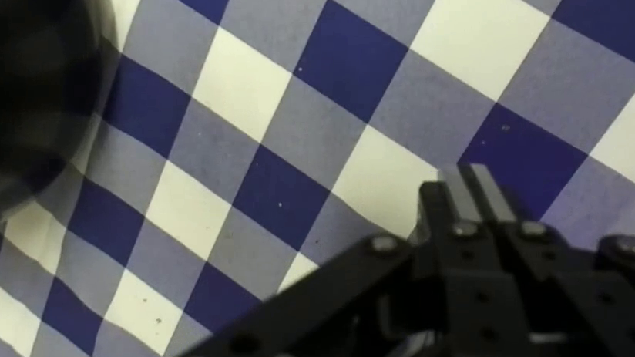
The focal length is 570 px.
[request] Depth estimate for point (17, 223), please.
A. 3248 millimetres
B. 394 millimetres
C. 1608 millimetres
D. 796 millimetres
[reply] B. 394 millimetres
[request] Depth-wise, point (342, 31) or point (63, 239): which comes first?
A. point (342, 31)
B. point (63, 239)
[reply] A. point (342, 31)
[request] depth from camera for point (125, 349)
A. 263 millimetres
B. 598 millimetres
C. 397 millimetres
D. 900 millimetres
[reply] C. 397 millimetres
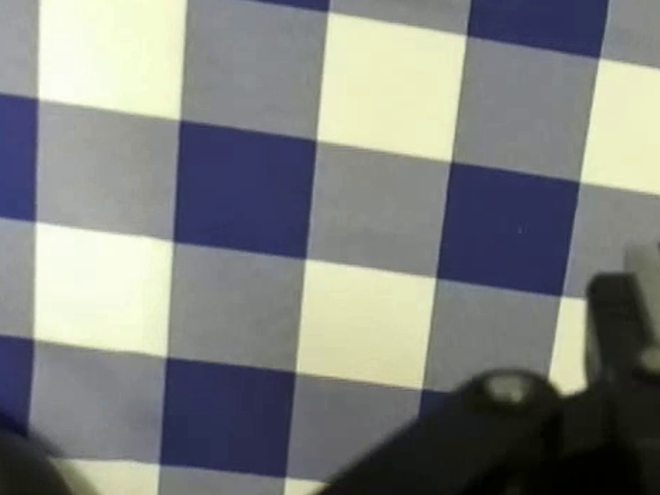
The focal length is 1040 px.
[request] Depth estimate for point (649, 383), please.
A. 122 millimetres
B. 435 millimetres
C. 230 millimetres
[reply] A. 122 millimetres
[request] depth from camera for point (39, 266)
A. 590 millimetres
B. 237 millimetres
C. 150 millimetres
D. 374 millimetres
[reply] D. 374 millimetres
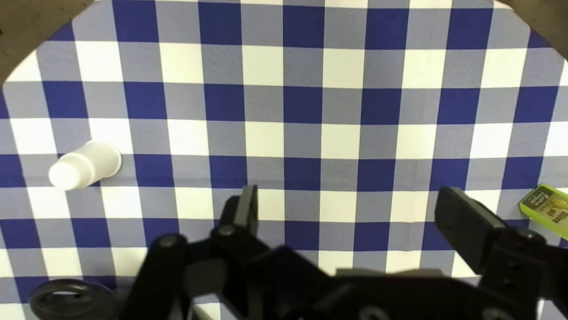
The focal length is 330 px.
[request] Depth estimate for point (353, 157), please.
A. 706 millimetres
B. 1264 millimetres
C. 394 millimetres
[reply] C. 394 millimetres
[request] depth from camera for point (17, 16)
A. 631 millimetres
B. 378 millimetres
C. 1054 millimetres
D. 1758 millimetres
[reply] C. 1054 millimetres
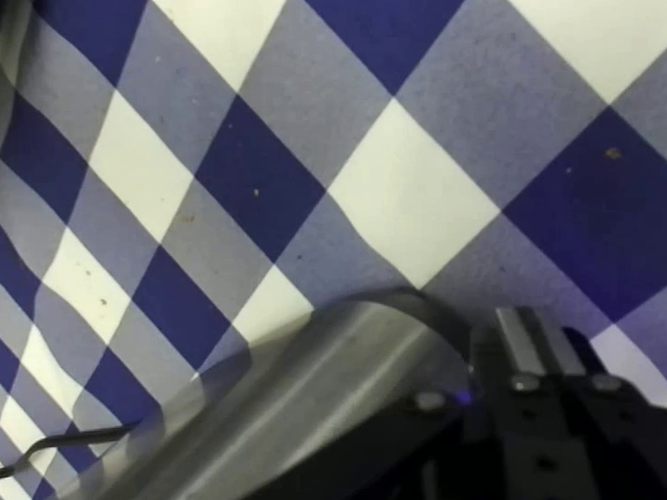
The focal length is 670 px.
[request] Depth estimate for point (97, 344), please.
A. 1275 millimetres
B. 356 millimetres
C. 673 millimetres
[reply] B. 356 millimetres
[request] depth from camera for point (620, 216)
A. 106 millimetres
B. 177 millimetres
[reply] B. 177 millimetres
